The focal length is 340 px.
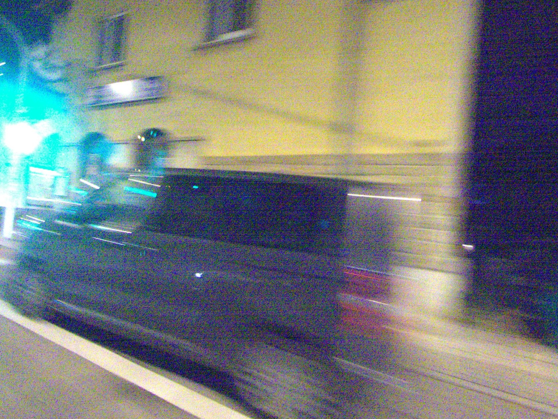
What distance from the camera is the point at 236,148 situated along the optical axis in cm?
743

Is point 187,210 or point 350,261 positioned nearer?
point 350,261

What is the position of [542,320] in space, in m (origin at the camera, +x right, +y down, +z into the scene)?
(5.43, 2.21, 7.24)

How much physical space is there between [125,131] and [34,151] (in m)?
16.4

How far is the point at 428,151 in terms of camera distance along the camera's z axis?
224 inches

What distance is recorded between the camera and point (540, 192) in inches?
1614

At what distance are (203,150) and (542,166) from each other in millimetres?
47251

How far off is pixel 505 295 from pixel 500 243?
46.8 ft

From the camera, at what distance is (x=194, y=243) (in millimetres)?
2907

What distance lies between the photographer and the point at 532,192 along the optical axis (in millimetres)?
41326

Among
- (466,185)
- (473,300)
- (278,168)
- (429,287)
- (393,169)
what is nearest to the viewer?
(429,287)

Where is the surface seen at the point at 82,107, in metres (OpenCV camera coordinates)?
(-5.81, -2.89, 10.07)

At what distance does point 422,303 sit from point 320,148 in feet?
10.2

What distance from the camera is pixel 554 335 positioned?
6252 millimetres

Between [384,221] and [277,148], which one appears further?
[277,148]

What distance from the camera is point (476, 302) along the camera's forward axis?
26.9ft

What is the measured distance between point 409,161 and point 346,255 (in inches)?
153

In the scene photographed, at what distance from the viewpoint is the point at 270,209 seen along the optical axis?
8.60 feet

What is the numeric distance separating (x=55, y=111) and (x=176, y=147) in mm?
5519

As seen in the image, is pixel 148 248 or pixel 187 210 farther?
pixel 148 248

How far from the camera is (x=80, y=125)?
1011cm

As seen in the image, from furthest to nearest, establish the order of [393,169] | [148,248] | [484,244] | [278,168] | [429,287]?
[484,244] → [278,168] → [393,169] → [429,287] → [148,248]

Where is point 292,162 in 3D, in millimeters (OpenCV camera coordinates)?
(261, -879, 6754)
